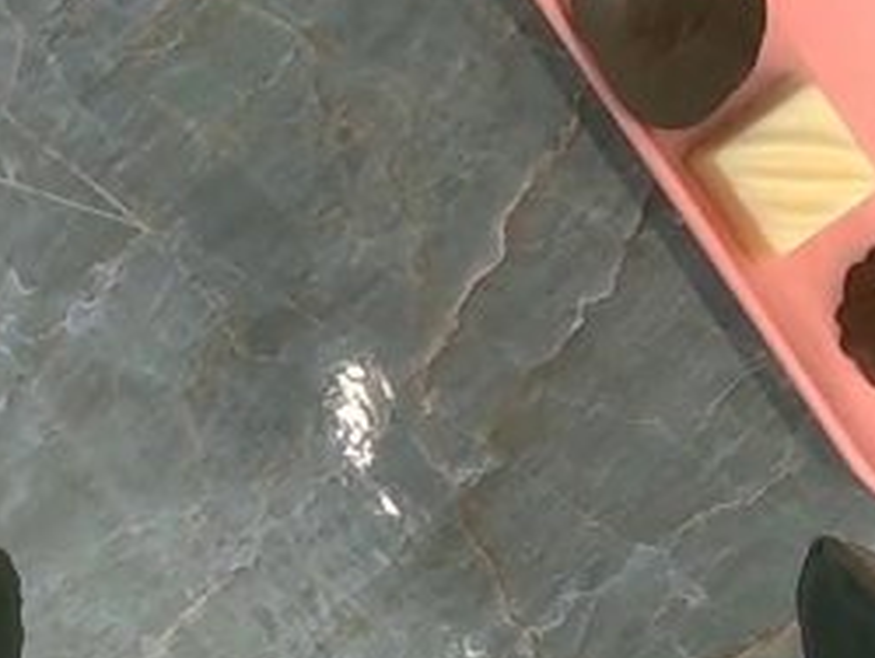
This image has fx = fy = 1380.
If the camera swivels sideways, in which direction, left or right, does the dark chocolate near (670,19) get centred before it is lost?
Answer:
right
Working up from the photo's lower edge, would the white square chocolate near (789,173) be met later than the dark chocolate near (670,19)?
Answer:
no
